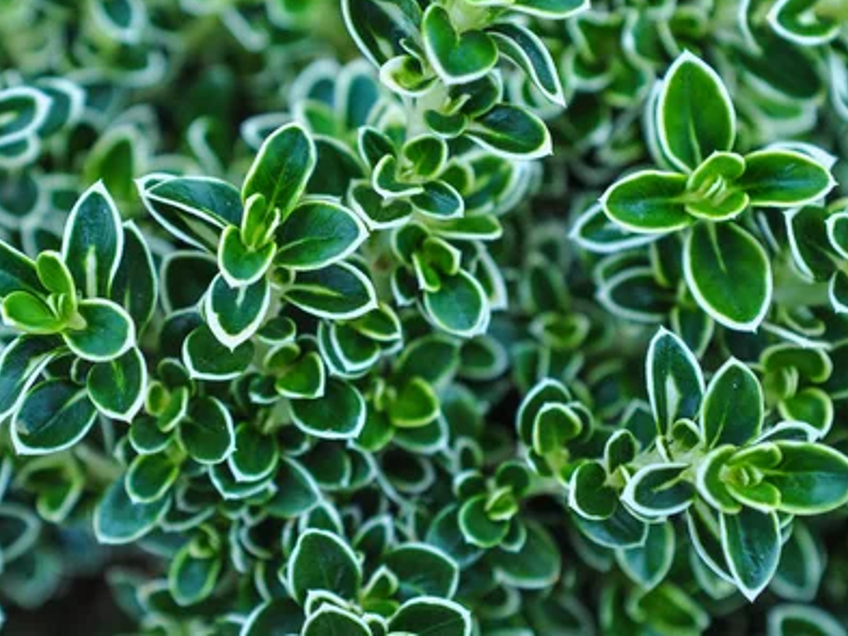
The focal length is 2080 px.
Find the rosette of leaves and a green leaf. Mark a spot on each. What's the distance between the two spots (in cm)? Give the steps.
Rosette of leaves: at (717, 468), depth ≈ 33.0 cm
Green leaf: at (693, 113), depth ≈ 34.3 cm
Difference across the image ≈ 5.7 cm
Depth difference = 34.3 − 33.0 = 1.3 cm
Total distance = √(difference across the image² + depth difference²) = √(5.7² + 1.3²) = 5.8 cm
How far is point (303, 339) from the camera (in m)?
0.354
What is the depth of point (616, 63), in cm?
38.1
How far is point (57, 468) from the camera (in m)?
0.380
